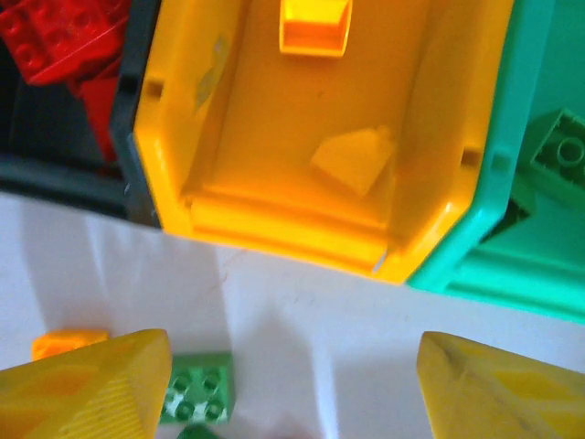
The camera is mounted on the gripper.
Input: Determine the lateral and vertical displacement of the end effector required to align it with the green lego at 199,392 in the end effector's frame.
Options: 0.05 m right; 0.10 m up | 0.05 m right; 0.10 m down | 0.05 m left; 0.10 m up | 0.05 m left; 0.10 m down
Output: 0.05 m left; 0.10 m down
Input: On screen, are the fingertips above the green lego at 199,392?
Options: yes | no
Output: yes
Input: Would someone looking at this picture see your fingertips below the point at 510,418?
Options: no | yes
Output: no
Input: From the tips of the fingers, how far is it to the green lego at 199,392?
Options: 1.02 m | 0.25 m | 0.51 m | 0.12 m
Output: 0.12 m
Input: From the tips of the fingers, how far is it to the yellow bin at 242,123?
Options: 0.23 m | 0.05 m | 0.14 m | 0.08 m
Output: 0.14 m
